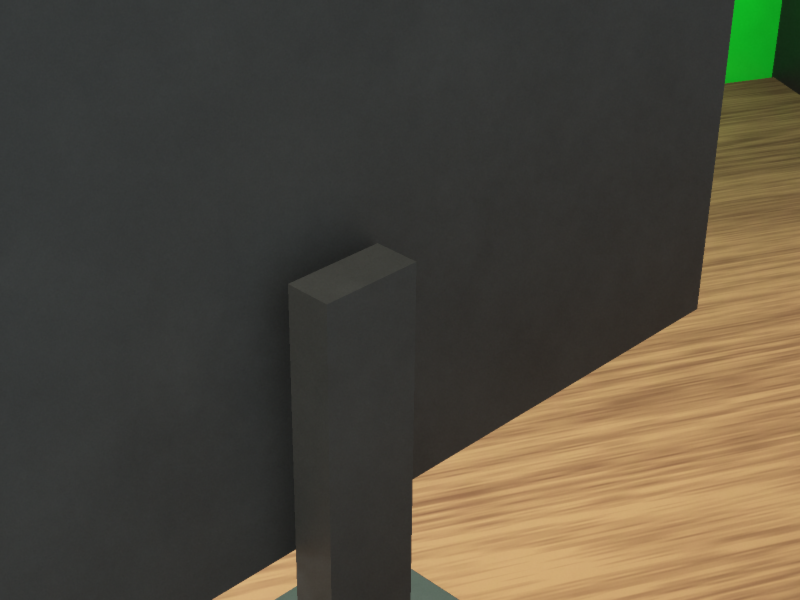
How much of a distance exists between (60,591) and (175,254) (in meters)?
0.151

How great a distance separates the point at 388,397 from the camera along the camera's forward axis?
0.722 meters

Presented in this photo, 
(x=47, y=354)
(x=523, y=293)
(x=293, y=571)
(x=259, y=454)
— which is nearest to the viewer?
(x=47, y=354)

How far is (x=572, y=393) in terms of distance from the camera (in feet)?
3.665

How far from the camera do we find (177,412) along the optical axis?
66.3 centimetres

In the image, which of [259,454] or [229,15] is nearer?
[229,15]

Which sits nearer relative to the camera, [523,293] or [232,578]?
[232,578]

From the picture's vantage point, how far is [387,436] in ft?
2.405

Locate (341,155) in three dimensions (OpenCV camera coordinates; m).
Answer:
(-0.026, -0.063, 0.679)

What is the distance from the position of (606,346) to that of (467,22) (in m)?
0.263

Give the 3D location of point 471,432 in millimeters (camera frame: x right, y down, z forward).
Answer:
(38, 71, 832)

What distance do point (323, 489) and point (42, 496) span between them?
14.4 centimetres

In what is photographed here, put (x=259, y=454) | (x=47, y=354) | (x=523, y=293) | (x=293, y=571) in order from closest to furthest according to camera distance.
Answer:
(x=47, y=354) → (x=259, y=454) → (x=523, y=293) → (x=293, y=571)

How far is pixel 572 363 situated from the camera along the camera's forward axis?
88.1 cm

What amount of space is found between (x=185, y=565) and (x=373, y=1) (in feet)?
0.868

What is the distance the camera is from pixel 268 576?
3.084 ft

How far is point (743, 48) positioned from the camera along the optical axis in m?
1.623

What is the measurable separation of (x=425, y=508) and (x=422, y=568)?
5.9 centimetres

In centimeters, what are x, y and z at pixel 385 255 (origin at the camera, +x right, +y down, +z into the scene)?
(-0.7, -2.0, 70.5)

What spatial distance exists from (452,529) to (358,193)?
34.8cm

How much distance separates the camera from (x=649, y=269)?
0.905 m

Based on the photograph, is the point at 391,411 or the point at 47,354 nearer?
the point at 47,354

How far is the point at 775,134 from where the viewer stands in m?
1.519
